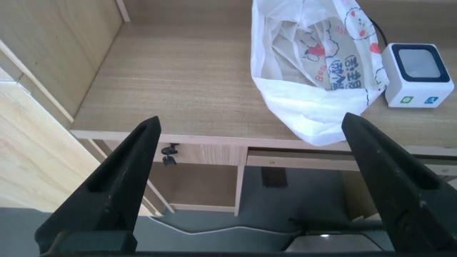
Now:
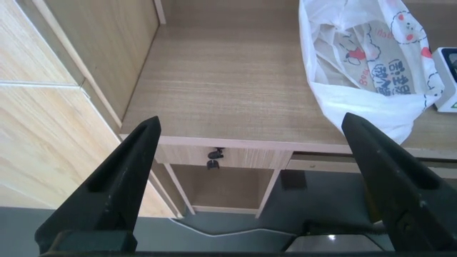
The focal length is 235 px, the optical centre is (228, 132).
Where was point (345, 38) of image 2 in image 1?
[306, 35]
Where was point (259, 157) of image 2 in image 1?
[216, 153]
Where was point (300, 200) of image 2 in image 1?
[279, 197]
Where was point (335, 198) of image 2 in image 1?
[315, 196]
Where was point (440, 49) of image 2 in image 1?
[391, 45]
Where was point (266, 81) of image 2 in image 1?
[223, 77]
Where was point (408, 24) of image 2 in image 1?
[359, 20]
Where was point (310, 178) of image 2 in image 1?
[290, 176]
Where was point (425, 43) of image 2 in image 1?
[374, 39]
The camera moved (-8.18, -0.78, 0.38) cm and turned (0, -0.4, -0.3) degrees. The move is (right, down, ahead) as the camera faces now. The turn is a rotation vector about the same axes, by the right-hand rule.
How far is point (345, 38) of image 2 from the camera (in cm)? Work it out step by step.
Same point in image 1: (306, 35)
Lens distortion: small
With the camera's turn undone = (306, 35) rotated by (0, 0.4, 0.3) degrees = (308, 35)
Disparity in x = 308 - 345 = -37 px
Pixels from centre = 308 - 228 = 80 px
Depth = (focal length * move right - pixels from centre * move ahead) / disparity = (235 * (-8.18) - 80 * 0.38) / (-37) = (-1922.3 - 30.4) / (-37) = -1952.7 / (-37) = 52.8 cm
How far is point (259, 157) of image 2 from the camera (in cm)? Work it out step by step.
Same point in image 1: (216, 153)
Lens distortion: small
With the camera's turn undone = (216, 153) rotated by (0, 0.4, 0.3) degrees = (218, 153)
Disparity in x = 218 - 259 = -41 px
Pixels from centre = 218 - 228 = -10 px
Depth = (focal length * move right - pixels from centre * move ahead) / disparity = (235 * (-8.18) - (-10) * 0.38) / (-41) = (-1922.3 - (-3.8)) / (-41) = -1918.5 / (-41) = 46.8 cm
